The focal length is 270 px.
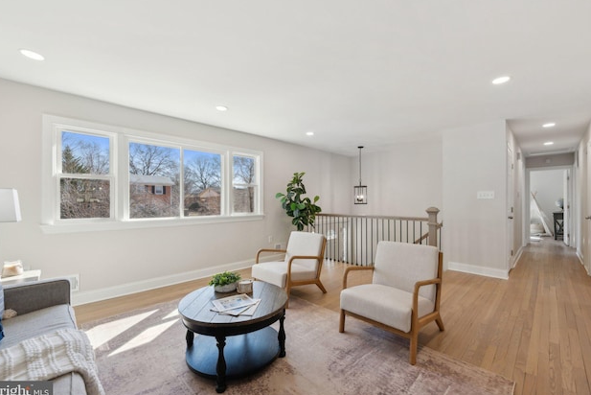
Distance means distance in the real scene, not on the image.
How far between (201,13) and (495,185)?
4.60 metres

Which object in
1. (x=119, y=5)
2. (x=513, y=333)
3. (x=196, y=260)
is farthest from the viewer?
(x=196, y=260)

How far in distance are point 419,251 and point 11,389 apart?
8.96ft

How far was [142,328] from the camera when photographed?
257cm

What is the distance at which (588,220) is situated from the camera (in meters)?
4.26

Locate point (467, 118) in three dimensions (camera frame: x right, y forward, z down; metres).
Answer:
(2.61, 4.05, -1.20)

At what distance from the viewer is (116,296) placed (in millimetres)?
3373

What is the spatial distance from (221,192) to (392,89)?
10.3ft

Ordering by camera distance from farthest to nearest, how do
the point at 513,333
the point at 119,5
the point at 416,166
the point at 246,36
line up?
the point at 416,166
the point at 513,333
the point at 246,36
the point at 119,5

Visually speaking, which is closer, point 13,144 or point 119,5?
point 119,5

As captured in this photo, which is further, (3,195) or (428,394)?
(3,195)

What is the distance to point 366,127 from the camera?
15.0 ft

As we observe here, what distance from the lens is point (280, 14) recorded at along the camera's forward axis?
5.92 ft

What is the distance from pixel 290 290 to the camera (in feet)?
11.7

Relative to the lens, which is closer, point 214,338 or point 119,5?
point 119,5

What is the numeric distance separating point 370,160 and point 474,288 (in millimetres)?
4034

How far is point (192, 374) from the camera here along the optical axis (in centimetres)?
191

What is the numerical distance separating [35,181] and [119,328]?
1.87 metres

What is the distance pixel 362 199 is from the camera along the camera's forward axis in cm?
629

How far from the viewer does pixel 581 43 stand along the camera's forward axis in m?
2.13

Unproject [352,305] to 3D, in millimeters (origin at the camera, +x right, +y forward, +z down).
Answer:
(508, 2359, 958)

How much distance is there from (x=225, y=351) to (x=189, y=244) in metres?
2.37

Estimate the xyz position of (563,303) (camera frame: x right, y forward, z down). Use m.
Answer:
(3.16, 3.16, 1.25)
